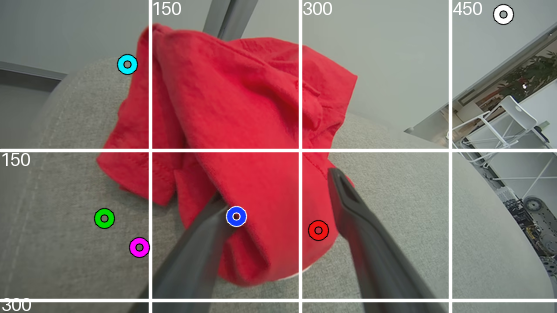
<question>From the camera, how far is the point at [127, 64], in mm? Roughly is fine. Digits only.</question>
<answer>203</answer>
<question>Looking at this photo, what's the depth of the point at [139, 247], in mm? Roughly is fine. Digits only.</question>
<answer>113</answer>
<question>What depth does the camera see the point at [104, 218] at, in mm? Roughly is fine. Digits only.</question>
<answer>116</answer>
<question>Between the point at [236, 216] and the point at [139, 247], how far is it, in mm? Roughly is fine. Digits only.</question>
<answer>70</answer>
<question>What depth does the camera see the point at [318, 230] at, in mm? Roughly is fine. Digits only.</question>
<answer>116</answer>
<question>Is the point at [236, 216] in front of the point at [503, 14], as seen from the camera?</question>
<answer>Yes</answer>
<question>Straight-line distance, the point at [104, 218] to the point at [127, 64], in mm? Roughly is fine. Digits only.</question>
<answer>161</answer>
